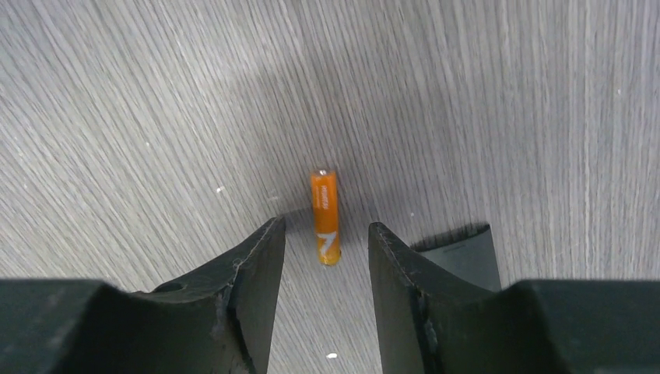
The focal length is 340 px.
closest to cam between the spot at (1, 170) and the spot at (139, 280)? the spot at (1, 170)
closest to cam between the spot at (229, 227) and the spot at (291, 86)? the spot at (291, 86)
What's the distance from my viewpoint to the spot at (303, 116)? approx. 133 millimetres
